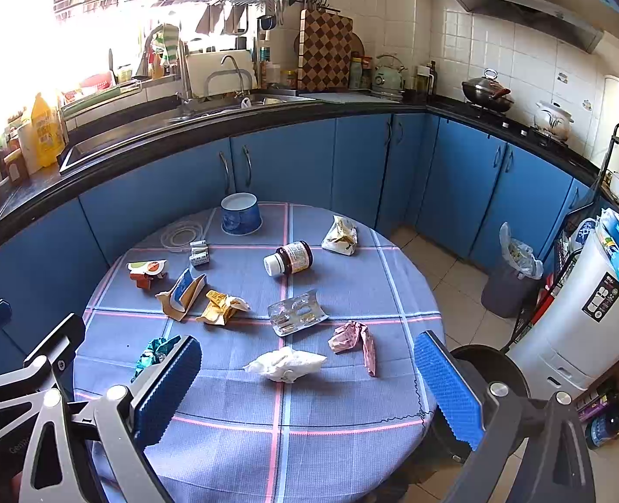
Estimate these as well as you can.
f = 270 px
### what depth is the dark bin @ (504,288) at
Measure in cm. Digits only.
99.5

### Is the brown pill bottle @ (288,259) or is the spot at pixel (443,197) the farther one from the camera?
spot at pixel (443,197)

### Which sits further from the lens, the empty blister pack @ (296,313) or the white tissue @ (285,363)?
empty blister pack

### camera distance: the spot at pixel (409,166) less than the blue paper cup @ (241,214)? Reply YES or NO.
NO

